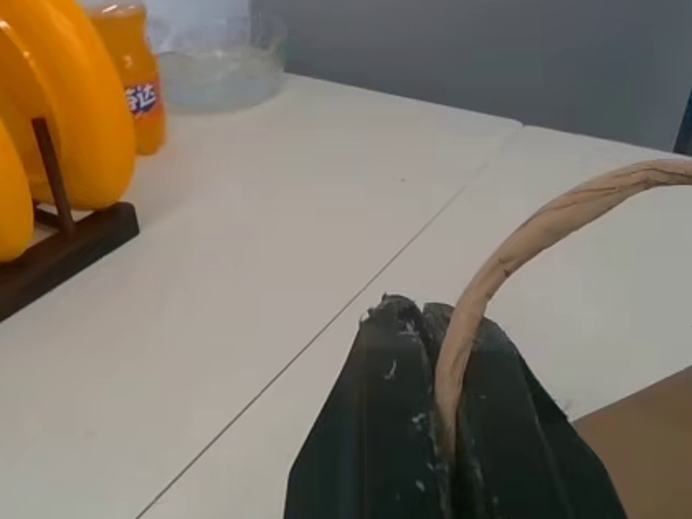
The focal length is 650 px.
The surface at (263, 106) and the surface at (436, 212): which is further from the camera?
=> The surface at (263, 106) is farther.
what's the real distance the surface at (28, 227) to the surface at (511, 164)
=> I'd say 15.0 in.
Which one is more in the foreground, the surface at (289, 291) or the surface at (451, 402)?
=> The surface at (451, 402) is closer to the camera.
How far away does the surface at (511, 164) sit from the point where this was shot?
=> That's 22.0 in.
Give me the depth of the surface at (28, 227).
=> It's about 13.7 in away.
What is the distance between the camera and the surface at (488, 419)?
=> 2.5 in.
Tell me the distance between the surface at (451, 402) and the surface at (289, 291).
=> I get 13.4 in.
